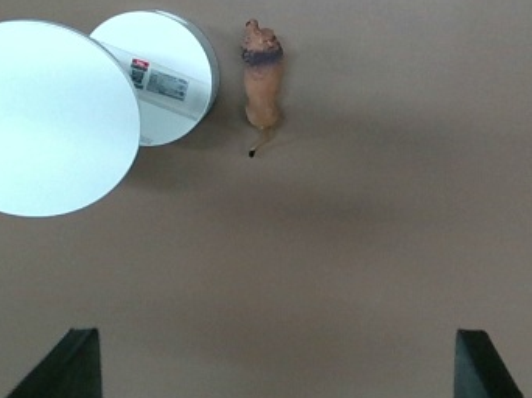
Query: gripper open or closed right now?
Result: Open
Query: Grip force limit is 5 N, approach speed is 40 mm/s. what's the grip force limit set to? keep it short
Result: 5 N
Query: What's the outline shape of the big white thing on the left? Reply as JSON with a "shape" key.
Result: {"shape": "circle"}
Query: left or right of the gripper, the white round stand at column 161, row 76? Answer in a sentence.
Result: Pretty sure it's left.
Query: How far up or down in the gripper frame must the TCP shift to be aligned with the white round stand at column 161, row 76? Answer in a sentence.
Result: You need 6.4 cm up.
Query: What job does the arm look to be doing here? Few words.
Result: Probably picking up a toy animal figure
